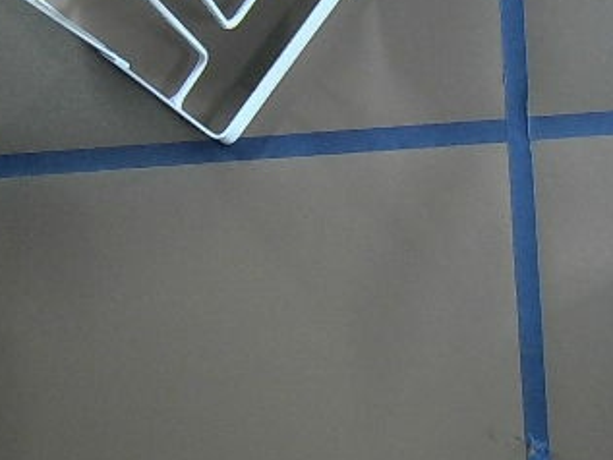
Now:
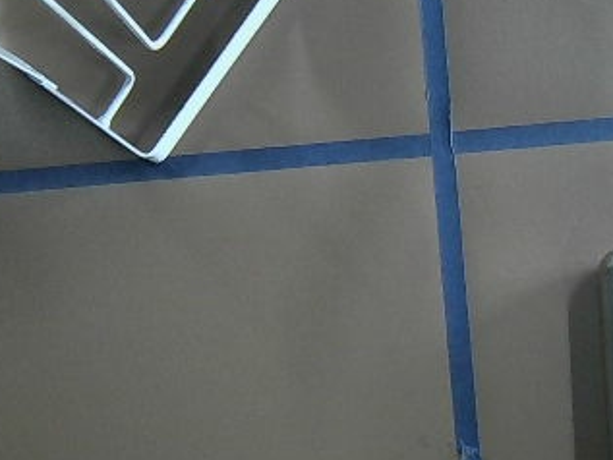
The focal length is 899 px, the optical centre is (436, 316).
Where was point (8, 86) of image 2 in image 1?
[81, 63]
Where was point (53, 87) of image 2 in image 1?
[125, 66]
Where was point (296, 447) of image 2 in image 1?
[362, 436]
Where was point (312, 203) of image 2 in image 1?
[384, 188]
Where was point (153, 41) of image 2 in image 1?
[228, 20]
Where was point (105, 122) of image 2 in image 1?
[177, 102]
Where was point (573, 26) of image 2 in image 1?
out of view
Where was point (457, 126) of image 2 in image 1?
[534, 112]
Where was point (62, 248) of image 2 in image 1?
[132, 229]
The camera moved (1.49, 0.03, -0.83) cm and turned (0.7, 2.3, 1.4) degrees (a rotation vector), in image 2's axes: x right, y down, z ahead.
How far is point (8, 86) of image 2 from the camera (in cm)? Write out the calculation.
Match in image 1: (81, 63)
Lens distortion: small
Corrected for the turn = (81, 63) rotated by (-0.7, -2.3, -1.4) degrees = (34, 80)
Parallax in x = 34 - 8 = 26 px
Pixels from centre = 34 - 436 = -402 px
Depth = (focal length * move right - pixels from centre * move ahead) / parallax = (899 * 1.49 - (-402) * (-0.83)) / 26 = (1339.51 - 333.66) / 26 = 1005.85 / 26 = 38.7 cm
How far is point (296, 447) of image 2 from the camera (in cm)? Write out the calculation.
Match in image 1: (362, 436)
Lens distortion: small
Corrected for the turn = (362, 436) rotated by (-0.7, -2.3, -1.4) degrees = (328, 450)
Parallax in x = 328 - 296 = 32 px
Pixels from centre = 328 - 436 = -108 px
Depth = (focal length * move right - pixels from centre * move ahead) / parallax = (899 * 1.49 - (-108) * (-0.83)) / 32 = (1339.51 - 89.64) / 32 = 1249.87 / 32 = 39.1 cm
